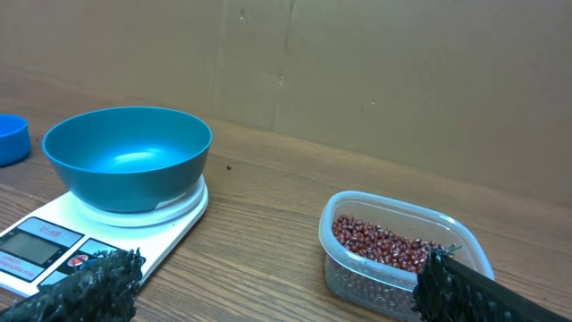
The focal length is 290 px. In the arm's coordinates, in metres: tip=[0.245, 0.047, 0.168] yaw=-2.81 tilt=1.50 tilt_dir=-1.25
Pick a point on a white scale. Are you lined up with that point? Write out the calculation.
White scale: pixel (54, 240)
Going straight down, the gripper lands: below the image
Gap right in the image ≈ -0.202 m
Gap up in the image ≈ 0.141 m
Image right, in the arm's axes = (cos(yaw), sin(yaw)) = (cos(-2.81), sin(-2.81)) = (-0.946, -0.326)
Image up, in the arm's axes = (-sin(yaw), cos(yaw)) = (0.326, -0.946)
Move = gap right × image right + gap up × image up = -0.202 × (-0.946, -0.326) + 0.141 × (0.326, -0.946) = (0.237, -0.068) m
Target = tip + move = (0.245, 0.047) + (0.237, -0.068) = (0.482, -0.021) m
Distance to move = √(0.237² + (-0.068)²) = 0.247 m
Lined up (within 0.02 m)? 0.247 ≥ 0.02, so no
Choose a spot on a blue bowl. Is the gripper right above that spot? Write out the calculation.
Blue bowl: pixel (126, 152)
Going straight down, the gripper lands: below the image
Gap right in the image ≈ -0.194 m
Gap up in the image ≈ 0.276 m
Image right, in the arm's axes = (cos(yaw), sin(yaw)) = (cos(-2.81), sin(-2.81)) = (-0.946, -0.326)
Image up, in the arm's axes = (-sin(yaw), cos(yaw)) = (0.326, -0.946)
Move = gap right × image right + gap up × image up = -0.194 × (-0.946, -0.326) + 0.276 × (0.326, -0.946) = (0.274, -0.198) m
Target = tip + move = (0.245, 0.047) + (0.274, -0.198) = (0.519, -0.151) m
Distance to move = √(0.274² + (-0.198)²) = 0.338 m
Lined up (within 0.02 m)? 0.338 ≥ 0.02, so no
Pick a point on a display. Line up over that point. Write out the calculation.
Display: pixel (24, 245)
Going straight down, the gripper lands: below the image
Gap right in the image ≈ -0.224 m
Gap up in the image ≈ 0.132 m
Image right, in the arm's axes = (cos(yaw), sin(yaw)) = (cos(-2.81), sin(-2.81)) = (-0.946, -0.326)
Image up, in the arm's axes = (-sin(yaw), cos(yaw)) = (0.326, -0.946)
Move = gap right × image right + gap up × image up = -0.224 × (-0.946, -0.326) + 0.132 × (0.326, -0.946) = (0.255, -0.052) m
Target = tip + move = (0.245, 0.047) + (0.255, -0.052) = (0.500, -0.005) m
Distance to move = √(0.255² + (-0.052)²) = 0.260 m
Lined up already (within 0.02 m)? 0.260 ≥ 0.02, so no
